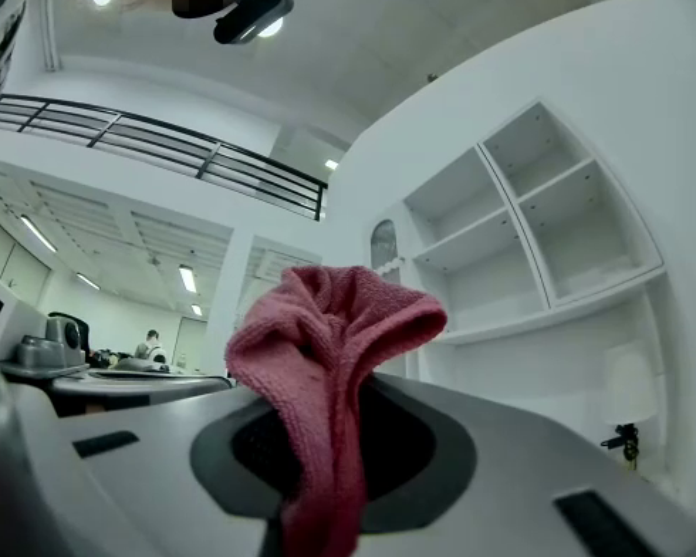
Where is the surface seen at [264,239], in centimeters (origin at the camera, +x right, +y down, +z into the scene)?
(-89.7, -42.3, 220.6)

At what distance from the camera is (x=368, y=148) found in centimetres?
204.2

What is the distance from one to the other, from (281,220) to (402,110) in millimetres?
1683

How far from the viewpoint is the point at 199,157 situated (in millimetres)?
2268

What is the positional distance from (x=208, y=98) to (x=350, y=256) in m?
4.226

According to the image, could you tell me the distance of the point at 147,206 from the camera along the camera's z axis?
1.718 meters

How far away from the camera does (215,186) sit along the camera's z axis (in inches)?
81.89

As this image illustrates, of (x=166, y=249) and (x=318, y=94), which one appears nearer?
(x=166, y=249)

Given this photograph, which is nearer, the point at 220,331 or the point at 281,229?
the point at 220,331

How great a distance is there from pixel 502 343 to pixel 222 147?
3663 mm

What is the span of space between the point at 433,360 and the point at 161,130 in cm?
421.6

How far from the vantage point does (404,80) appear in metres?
2.953

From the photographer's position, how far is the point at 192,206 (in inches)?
74.82

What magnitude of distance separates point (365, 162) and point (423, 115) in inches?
30.83

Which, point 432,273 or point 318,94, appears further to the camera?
point 318,94

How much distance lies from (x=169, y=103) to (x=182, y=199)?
2.679m

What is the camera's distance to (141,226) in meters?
2.400

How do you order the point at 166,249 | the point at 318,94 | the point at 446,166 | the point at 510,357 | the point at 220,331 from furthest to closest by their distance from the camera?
the point at 318,94
the point at 166,249
the point at 220,331
the point at 446,166
the point at 510,357

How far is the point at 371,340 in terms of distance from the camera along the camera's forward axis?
0.094m

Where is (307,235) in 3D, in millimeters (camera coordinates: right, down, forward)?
(-469, -505, 2443)

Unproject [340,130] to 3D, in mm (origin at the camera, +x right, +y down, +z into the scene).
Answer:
(-115, -2735, 3490)

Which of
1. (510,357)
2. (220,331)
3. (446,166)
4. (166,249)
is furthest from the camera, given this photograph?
(166,249)

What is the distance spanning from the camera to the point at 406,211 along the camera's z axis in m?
0.939
